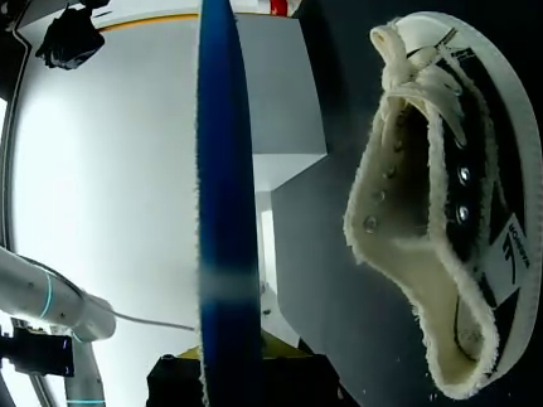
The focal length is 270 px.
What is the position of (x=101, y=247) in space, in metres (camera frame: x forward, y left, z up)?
(1.378, 1.040, -0.246)

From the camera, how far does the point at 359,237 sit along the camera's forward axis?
0.516 ft

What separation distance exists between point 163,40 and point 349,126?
5.931 feet

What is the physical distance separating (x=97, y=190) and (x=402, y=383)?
5.617 feet

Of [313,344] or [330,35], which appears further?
[313,344]

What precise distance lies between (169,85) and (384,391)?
1813 mm

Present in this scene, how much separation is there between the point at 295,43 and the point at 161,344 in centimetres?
172.7

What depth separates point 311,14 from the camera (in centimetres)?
37.7

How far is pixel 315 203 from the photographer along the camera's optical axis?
467 mm

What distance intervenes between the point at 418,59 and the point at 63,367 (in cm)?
26.0

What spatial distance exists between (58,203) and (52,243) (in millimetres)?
276

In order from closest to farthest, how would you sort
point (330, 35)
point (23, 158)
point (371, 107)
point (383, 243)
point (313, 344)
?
point (383, 243) < point (371, 107) < point (330, 35) < point (313, 344) < point (23, 158)

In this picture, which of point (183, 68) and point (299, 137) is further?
point (183, 68)

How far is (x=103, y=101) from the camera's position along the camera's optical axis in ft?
4.65

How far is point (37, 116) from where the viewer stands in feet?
4.21

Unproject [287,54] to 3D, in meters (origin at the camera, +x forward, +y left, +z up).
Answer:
(0.412, -0.033, 0.260)

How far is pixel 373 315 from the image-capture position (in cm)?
28.8

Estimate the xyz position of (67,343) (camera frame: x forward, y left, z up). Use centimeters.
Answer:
(8.7, 9.8, -6.5)

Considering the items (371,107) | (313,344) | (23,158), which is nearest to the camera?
(371,107)

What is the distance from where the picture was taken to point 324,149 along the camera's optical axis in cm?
40.6

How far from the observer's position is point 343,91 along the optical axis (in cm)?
33.4

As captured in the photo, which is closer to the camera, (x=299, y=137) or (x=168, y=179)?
(x=299, y=137)

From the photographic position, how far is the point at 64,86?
4.397 feet
